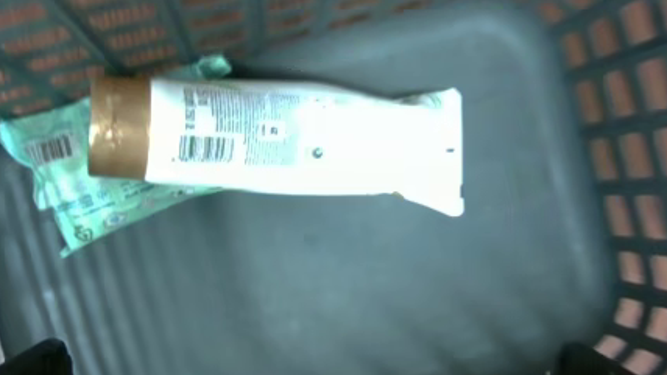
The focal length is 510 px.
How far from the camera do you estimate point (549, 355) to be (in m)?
0.324

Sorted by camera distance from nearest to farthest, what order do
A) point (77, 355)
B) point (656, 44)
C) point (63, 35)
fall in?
point (63, 35) < point (656, 44) < point (77, 355)

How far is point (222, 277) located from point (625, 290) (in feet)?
0.798

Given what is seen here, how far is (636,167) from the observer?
0.286 m

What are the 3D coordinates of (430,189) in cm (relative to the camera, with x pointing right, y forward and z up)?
(5.7, 30.3, -0.1)

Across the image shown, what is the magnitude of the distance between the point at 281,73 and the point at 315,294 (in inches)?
5.28

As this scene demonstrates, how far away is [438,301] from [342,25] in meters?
0.175

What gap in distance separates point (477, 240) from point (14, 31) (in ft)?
0.874

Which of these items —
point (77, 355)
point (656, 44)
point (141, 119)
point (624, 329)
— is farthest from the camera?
point (624, 329)

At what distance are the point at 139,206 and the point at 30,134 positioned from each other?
7.0cm

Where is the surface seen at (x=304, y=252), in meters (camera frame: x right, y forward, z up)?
(-0.018, 0.305, -0.039)

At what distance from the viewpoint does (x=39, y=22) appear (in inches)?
7.04

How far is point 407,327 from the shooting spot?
1.028ft

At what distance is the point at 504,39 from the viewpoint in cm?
32.1

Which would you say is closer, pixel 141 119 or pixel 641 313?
pixel 141 119

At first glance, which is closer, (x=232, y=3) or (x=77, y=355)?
(x=232, y=3)

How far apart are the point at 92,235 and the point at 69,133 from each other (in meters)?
0.056

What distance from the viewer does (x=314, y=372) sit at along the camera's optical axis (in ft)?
1.000

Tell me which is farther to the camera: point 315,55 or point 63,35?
point 315,55

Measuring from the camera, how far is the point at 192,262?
0.295m

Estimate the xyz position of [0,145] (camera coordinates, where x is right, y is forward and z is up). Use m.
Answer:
(-0.182, 0.266, 0.023)

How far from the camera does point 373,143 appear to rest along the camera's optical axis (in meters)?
0.273

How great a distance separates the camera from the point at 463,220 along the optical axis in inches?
12.58
